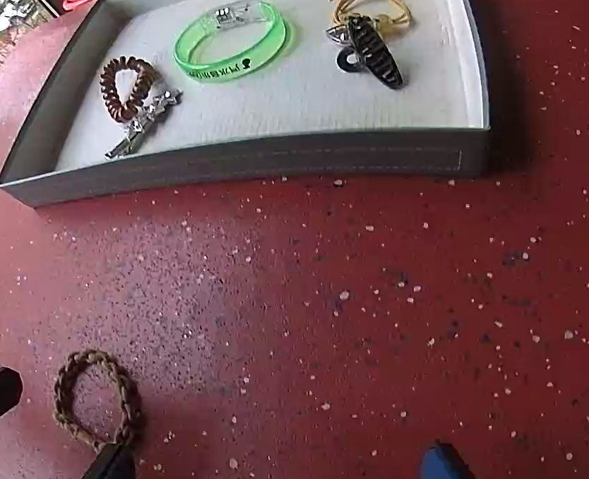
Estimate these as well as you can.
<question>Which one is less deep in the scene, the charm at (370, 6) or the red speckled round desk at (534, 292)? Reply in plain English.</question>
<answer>The red speckled round desk, it seems.</answer>
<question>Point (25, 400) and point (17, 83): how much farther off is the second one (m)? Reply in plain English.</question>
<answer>Depth difference is 0.179 m.</answer>
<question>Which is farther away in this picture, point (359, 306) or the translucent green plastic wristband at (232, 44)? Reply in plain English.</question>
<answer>the translucent green plastic wristband at (232, 44)</answer>
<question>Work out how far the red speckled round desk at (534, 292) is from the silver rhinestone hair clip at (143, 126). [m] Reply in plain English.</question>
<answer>Looks like 0.233 m.</answer>
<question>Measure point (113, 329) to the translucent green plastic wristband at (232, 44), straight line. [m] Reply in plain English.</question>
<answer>I'd say 0.201 m.</answer>
